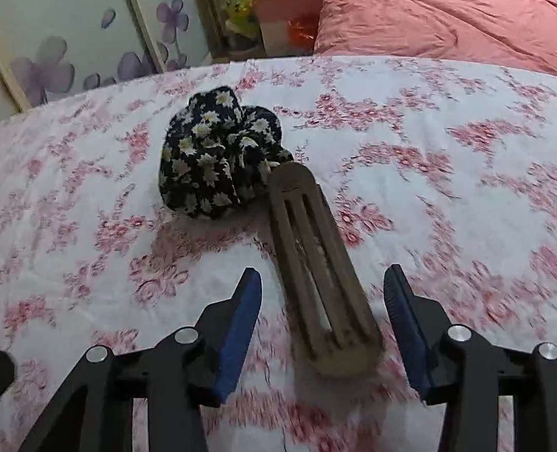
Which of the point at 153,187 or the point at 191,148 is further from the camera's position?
the point at 153,187

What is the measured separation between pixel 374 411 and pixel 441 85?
0.763ft

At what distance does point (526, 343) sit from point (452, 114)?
161 millimetres

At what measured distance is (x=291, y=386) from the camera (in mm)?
117

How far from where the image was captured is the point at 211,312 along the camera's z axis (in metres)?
0.093

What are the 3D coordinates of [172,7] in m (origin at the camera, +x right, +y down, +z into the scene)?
(-0.665, -1.214, 1.427)

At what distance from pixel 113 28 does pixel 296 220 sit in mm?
1476

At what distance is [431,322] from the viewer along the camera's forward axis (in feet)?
0.261

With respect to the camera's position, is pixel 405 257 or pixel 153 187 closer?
pixel 405 257

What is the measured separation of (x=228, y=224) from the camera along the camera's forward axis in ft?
0.559

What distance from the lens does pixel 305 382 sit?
0.384 feet

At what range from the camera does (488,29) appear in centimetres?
80.4

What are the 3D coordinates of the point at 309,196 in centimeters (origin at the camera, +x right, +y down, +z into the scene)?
(1.4, -1.3, 13.9)

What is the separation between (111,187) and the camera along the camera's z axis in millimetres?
212

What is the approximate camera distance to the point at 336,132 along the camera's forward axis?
7.75 inches

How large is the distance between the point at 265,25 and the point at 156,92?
5.691ft

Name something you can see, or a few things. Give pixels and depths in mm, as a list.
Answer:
- coral quilt [478,17]: 879 mm
- floral sheet [504,181]: 148 mm

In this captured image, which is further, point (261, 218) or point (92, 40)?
point (92, 40)
